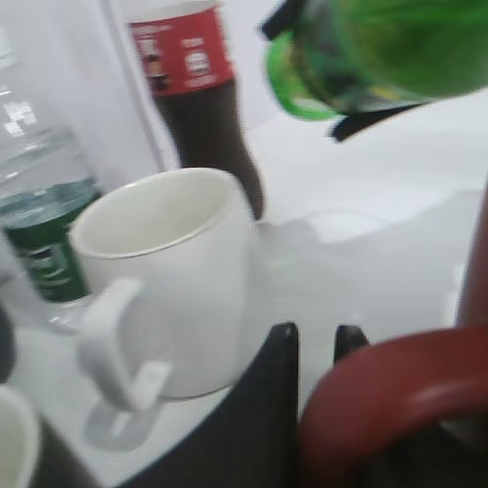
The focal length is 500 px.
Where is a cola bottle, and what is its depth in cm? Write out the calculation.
Pixel: (178, 35)
Edge pixels: (163, 116), (236, 98)
Apparent size = √((236 - 163)² + (116 - 98)²) = 75 px
True size ≈ 5.1 cm
Distance = focal length · true size / apparent size = 500 · 5.1 / 75 = 34.0 cm
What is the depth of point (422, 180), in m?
0.401
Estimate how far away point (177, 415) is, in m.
0.240
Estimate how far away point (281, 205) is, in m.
0.404
